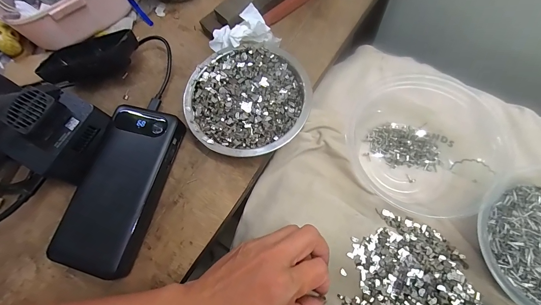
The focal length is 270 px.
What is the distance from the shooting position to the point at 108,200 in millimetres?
247

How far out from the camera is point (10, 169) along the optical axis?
0.29 m

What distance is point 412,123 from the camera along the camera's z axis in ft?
0.97

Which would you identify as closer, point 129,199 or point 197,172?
point 129,199

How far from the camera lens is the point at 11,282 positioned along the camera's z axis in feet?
0.83

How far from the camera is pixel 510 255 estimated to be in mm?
215

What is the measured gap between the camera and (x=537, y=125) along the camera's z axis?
28.1 centimetres

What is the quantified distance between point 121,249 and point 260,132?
0.518 ft

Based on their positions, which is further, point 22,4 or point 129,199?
point 22,4

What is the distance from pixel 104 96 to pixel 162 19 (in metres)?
0.12

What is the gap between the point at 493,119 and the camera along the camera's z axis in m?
0.29

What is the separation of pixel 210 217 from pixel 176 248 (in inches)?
1.58

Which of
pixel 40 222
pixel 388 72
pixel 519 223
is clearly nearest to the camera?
pixel 519 223

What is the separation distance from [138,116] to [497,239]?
343mm

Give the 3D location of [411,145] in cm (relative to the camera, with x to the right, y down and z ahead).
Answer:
(15.1, -0.8, 28.8)

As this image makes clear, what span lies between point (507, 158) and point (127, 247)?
37.6 centimetres

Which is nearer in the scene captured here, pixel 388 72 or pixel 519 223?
pixel 519 223

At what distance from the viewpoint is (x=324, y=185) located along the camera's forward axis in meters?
0.28

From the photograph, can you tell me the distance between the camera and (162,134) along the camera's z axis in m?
0.26

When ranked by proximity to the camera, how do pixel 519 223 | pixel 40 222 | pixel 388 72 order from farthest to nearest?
pixel 388 72, pixel 40 222, pixel 519 223

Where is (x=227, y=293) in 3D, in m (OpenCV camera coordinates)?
(-0.031, 0.101, 0.193)

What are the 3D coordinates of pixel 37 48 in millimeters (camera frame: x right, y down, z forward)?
(-300, -134, 347)

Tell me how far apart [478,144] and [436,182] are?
0.219 feet
